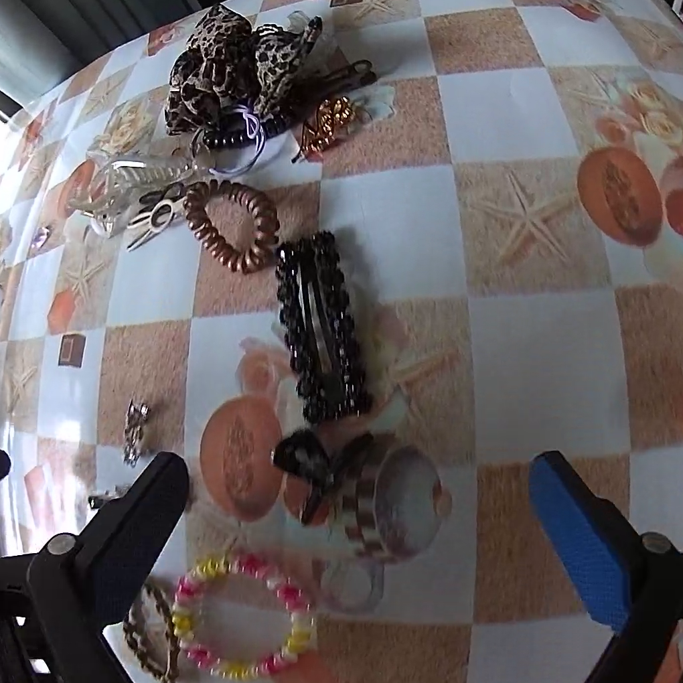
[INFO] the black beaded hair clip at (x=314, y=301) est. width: 3 centimeters
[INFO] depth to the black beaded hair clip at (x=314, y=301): 17 centimeters
